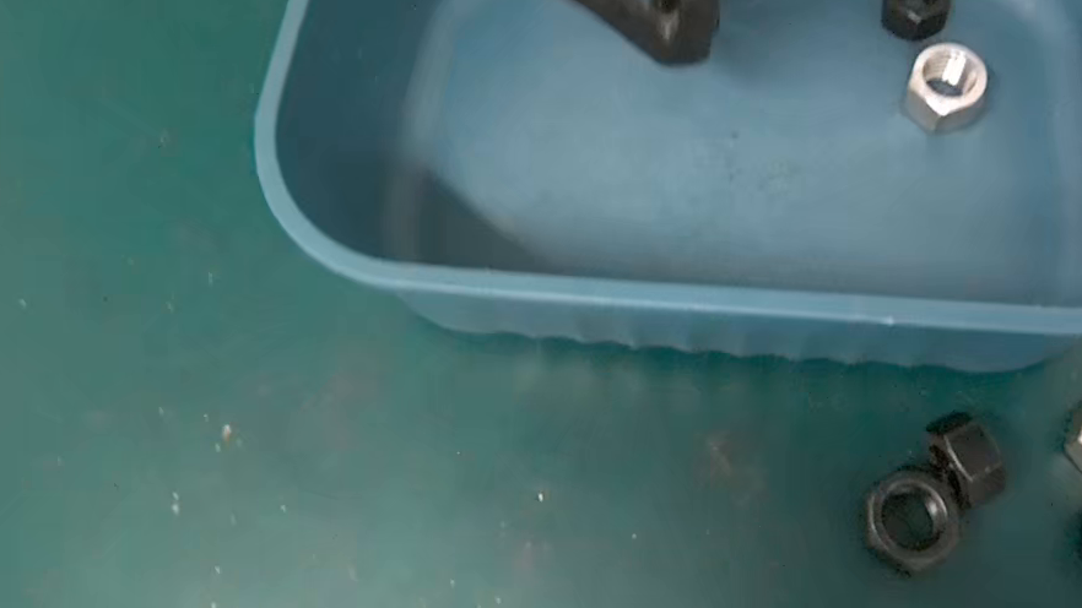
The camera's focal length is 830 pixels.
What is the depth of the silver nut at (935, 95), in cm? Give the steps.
True span ≈ 3.0 cm
Endpoints: (915, 121), (971, 51)
Span in pixels = √((971 − 915)² + (121 − 51)²) = 90 px
Distance from the camera = focal length × true span / span in pixels = 830 × 3.0 / 90 = 27.7 cm
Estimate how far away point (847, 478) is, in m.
0.24
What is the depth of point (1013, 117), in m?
0.28
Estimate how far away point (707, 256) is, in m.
0.27
